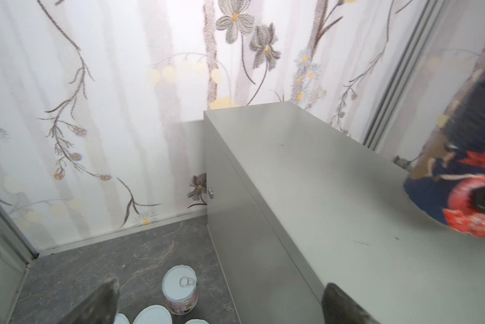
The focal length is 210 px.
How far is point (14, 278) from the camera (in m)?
0.528
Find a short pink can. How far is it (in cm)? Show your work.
Location: (180, 281)
Edge pixels: (162, 292), (197, 288)
Apparent span = sqrt((197 - 162)^2 + (292 - 288)^2) = 35 px
Actual span: about 7.1 cm
Distance = focal length * actual span / apparent span = 210 * 7.1 / 35 = 42.6 cm
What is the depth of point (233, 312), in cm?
45.9
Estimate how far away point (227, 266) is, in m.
0.460
